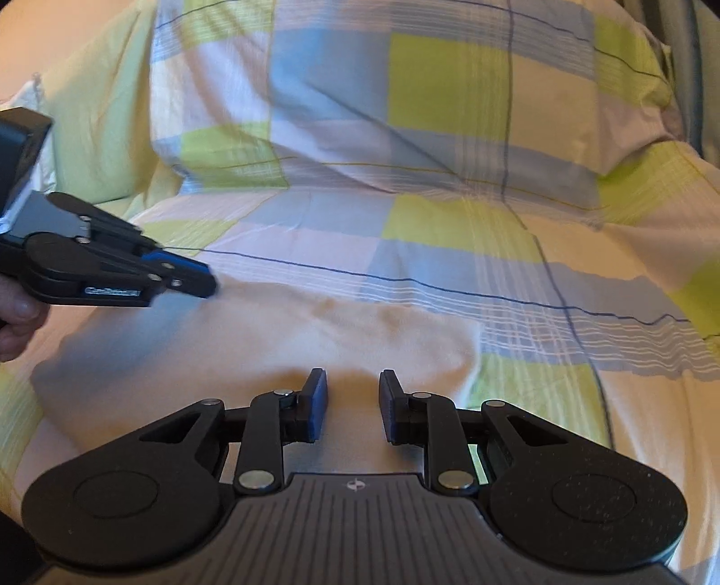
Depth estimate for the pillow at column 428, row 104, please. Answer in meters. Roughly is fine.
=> 0.40 m
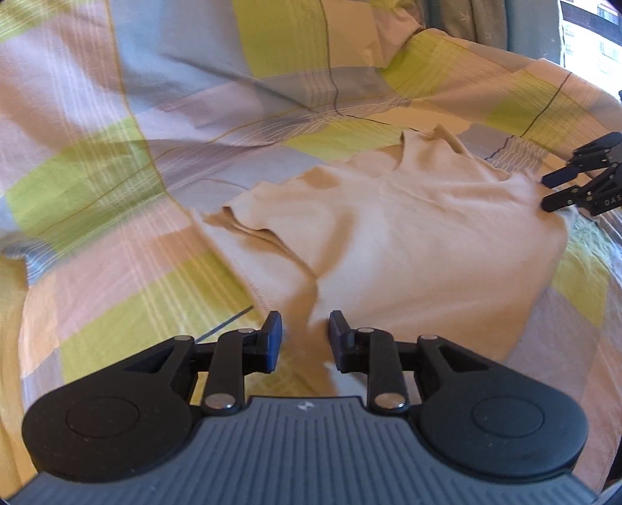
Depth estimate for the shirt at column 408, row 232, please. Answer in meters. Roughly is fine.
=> 0.22 m
